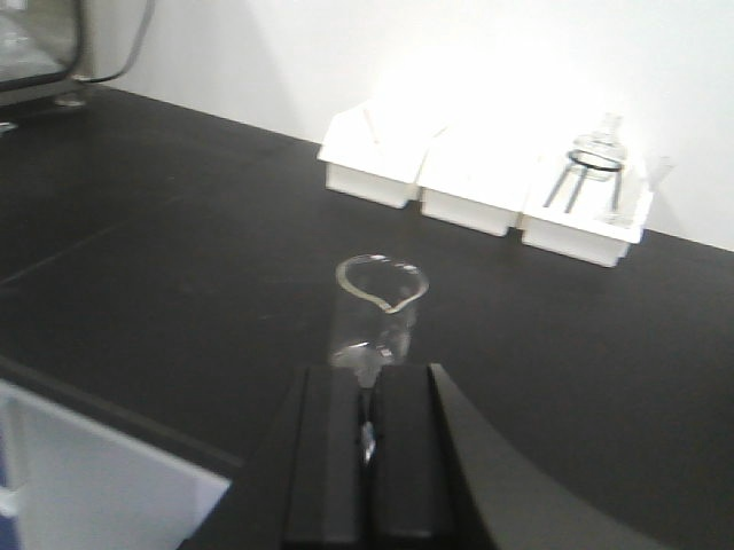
Query: Please tell me the depth of the surface at 374,454 as seen from the camera.
Result: Somewhere near 0.092 metres.
Query: Give the depth of the surface at 132,434 relative to the camera.
Result: Approximately 0.445 metres.
Query: Along the viewing direction, how far away is the surface at 32,101?
Result: It's roughly 0.998 metres from the lens.
Query: Give me the depth of the surface at 556,390.
Result: That's 0.550 metres.
Query: The surface at 397,173 is how far from the camera?
Result: It's roughly 0.843 metres from the lens.
